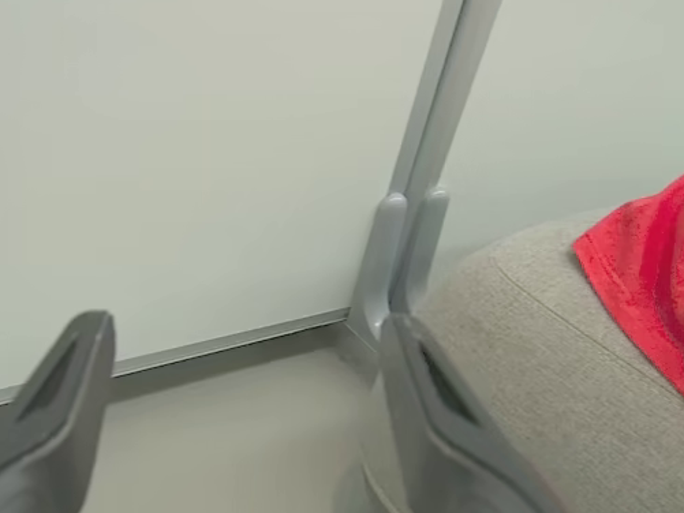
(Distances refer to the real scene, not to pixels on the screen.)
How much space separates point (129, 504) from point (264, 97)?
1.324 feet

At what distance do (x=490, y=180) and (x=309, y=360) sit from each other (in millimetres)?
324

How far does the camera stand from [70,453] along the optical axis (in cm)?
7.9

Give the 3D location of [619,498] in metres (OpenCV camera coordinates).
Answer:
(0.154, 0.136, 0.393)

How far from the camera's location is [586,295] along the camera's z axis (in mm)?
460

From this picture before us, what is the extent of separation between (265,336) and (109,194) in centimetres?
29.2

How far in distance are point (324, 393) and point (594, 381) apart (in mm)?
439

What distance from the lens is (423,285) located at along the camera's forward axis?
894 millimetres

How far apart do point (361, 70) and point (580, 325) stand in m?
0.341

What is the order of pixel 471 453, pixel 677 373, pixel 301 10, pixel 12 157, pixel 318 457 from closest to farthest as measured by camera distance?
pixel 471 453 < pixel 677 373 < pixel 12 157 < pixel 301 10 < pixel 318 457

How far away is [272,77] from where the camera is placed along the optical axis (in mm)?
605

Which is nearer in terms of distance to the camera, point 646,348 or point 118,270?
point 646,348

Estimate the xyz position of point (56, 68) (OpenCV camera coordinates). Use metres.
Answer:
(-0.210, -0.141, 0.477)

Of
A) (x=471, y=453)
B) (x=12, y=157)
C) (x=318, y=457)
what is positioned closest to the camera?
(x=471, y=453)

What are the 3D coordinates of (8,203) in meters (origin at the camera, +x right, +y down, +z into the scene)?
(-0.263, -0.043, 0.501)

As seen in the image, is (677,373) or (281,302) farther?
(281,302)

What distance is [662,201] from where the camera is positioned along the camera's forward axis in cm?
48.1

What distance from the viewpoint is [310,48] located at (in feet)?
2.022

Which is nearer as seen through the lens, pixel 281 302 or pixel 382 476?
pixel 382 476

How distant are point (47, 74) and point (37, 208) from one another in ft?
0.363

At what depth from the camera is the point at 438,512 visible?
8.5cm

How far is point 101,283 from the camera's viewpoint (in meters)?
0.597

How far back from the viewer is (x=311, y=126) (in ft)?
2.179
